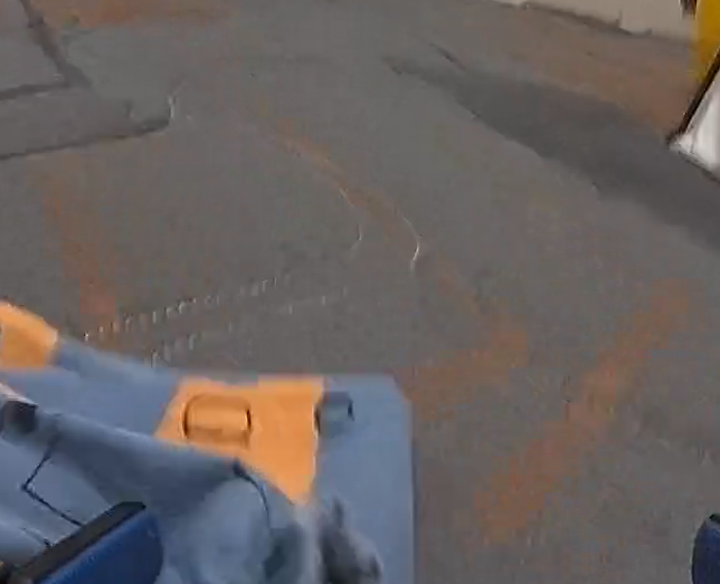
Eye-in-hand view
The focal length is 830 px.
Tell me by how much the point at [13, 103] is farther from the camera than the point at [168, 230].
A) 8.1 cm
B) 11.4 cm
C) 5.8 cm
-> B) 11.4 cm
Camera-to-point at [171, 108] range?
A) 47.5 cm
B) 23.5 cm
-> A) 47.5 cm
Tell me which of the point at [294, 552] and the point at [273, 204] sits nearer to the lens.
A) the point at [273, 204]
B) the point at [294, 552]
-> B) the point at [294, 552]
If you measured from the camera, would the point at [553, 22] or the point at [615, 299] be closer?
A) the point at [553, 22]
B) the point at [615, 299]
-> B) the point at [615, 299]
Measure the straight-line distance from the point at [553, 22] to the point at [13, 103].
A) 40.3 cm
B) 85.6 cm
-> B) 85.6 cm
